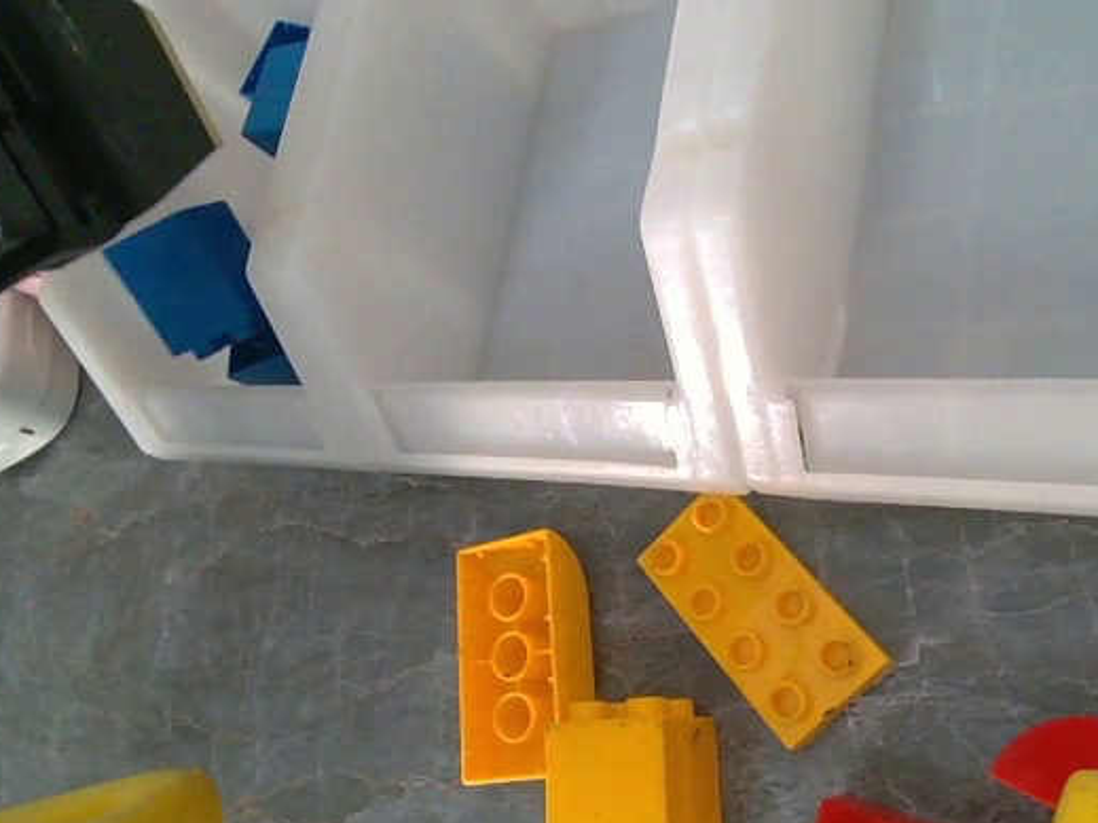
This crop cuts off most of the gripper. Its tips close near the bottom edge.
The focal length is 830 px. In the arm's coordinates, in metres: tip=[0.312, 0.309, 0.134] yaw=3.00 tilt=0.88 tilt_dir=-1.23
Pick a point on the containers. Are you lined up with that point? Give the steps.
Containers: at (714, 405)
Going straight down, the gripper lands at: (887, 782)
Error right in the image ≈ -0.018 m
Error up in the image ≈ 0.078 m
Image right, in the arm's axes = (cos(yaw), sin(yaw)) = (cos(3.00), sin(3.00)) = (-0.990, 0.141)
Image up, in the arm's axes = (-sin(yaw), cos(yaw)) = (-0.141, -0.990)
Move = error right × image right + error up × image up = -0.018 × (-0.990, 0.141) + 0.078 × (-0.141, -0.990) = (0.007, -0.080) m
New position = tip + move = (0.312, 0.309) + (0.007, -0.080) = (0.319, 0.229) m
Length of the move = √(0.007² + (-0.080)²) = 0.080 m
Lined up (within 0.02 m)? 0.080 ≥ 0.02, so no
